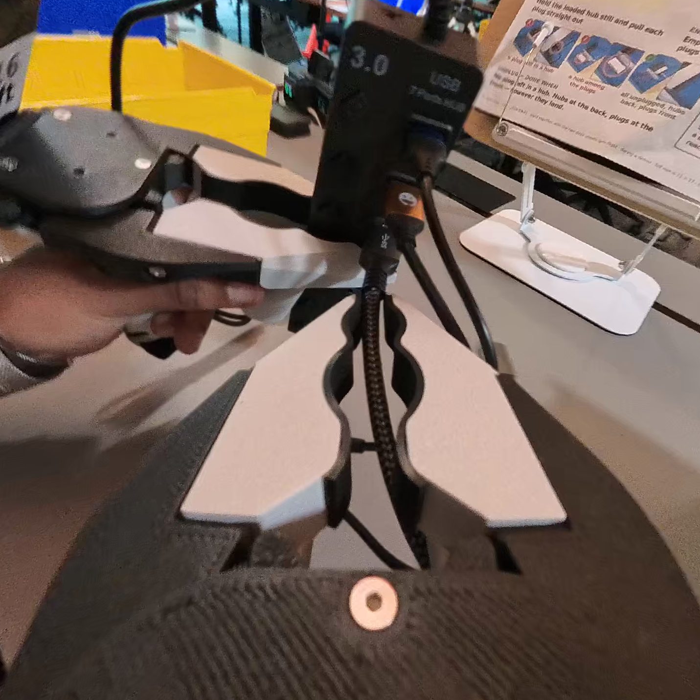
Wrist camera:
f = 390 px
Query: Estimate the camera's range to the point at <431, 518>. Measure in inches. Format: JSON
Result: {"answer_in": 2.9}
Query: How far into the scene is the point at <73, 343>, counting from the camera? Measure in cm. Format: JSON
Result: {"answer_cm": 19.0}
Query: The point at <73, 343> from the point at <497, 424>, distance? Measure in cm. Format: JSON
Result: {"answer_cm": 19.2}
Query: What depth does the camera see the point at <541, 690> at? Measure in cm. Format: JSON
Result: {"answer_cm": 4.3}
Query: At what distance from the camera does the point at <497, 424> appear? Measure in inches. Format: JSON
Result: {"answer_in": 3.1}
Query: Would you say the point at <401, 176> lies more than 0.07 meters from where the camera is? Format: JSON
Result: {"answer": true}
